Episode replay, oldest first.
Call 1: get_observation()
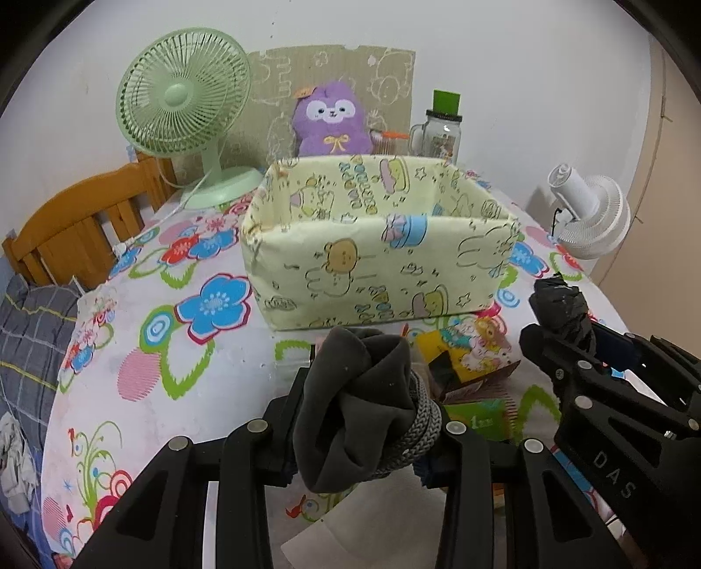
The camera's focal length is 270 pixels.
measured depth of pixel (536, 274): 276 mm
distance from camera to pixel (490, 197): 190 mm
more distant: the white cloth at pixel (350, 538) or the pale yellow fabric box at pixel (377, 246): The pale yellow fabric box
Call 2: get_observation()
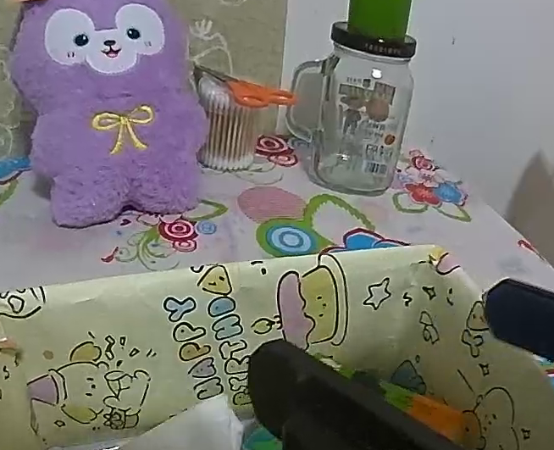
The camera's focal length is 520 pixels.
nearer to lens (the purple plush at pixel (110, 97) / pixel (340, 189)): The purple plush at pixel (110, 97)
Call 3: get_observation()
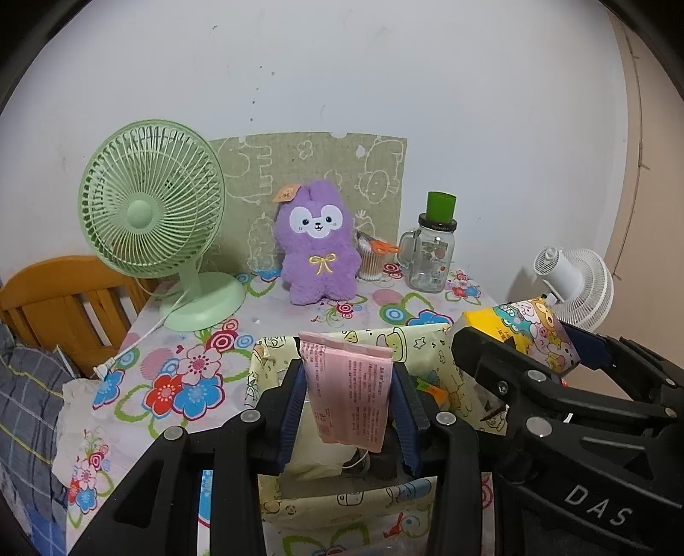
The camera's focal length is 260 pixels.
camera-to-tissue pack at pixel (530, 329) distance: 108 mm
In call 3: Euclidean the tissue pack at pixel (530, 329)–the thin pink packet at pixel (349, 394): 95 mm
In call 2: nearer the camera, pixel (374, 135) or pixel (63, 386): Pixel (63, 386)
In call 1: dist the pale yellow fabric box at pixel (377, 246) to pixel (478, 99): 620 mm
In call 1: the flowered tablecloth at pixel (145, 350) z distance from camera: 195 mm
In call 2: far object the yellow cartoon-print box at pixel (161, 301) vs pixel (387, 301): Pixel (387, 301)
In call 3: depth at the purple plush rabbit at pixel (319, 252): 415 mm
